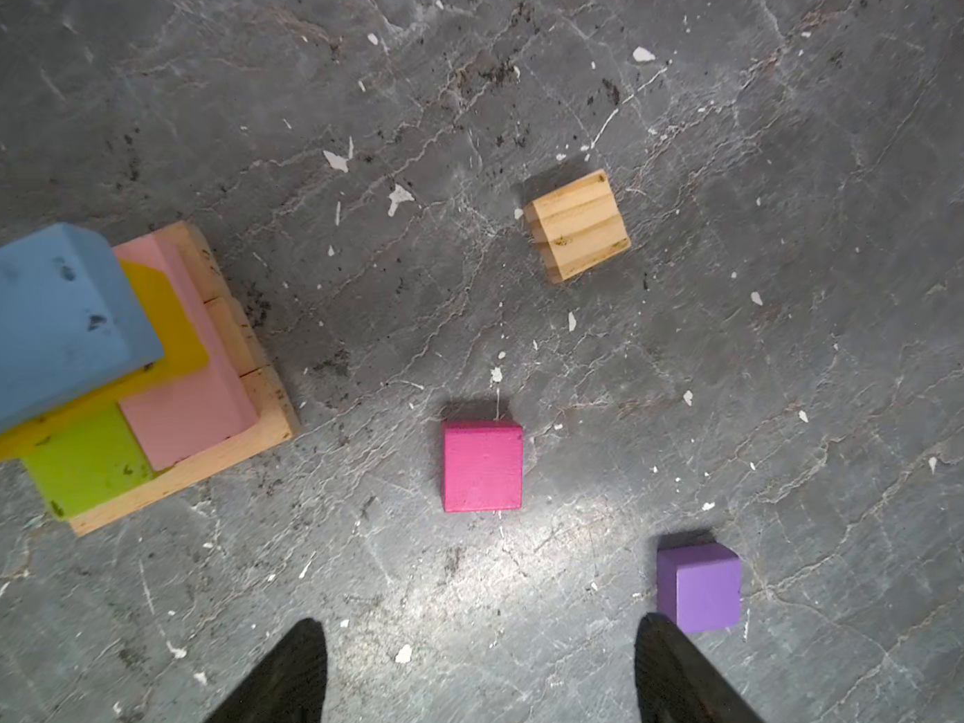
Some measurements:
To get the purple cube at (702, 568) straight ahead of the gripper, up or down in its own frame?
Shift down.
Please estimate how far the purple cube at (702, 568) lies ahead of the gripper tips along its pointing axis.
79 mm from the fingertips.
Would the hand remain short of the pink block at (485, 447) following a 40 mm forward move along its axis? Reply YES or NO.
YES
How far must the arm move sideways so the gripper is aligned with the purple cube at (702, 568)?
93 mm to the right, more or less.
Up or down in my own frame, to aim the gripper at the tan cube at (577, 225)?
It's up.
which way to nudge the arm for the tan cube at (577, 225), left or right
Right, as far as I can tell.
